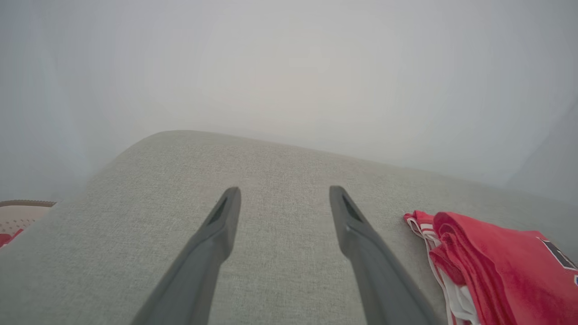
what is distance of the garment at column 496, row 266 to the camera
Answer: about 197 mm
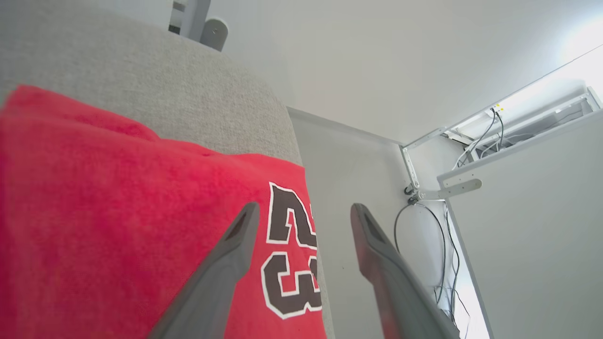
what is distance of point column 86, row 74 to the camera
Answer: about 170 mm
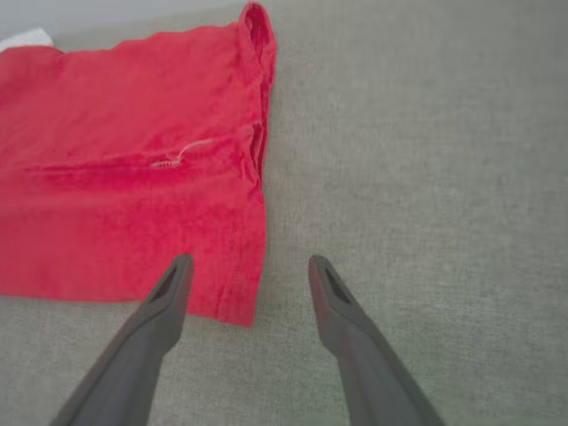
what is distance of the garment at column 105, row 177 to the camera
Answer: about 180 mm
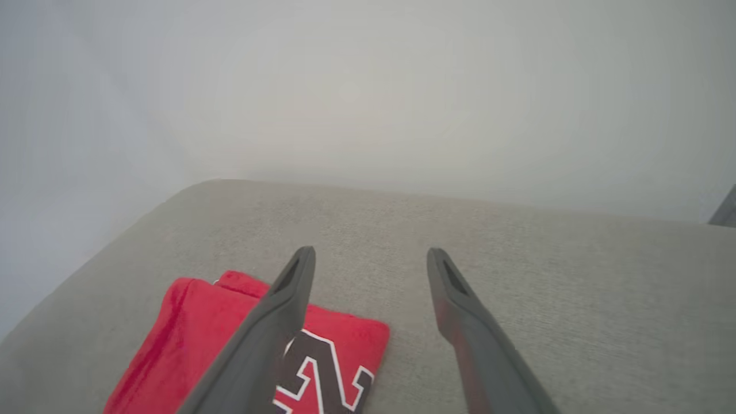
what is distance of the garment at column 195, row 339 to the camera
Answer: about 236 mm
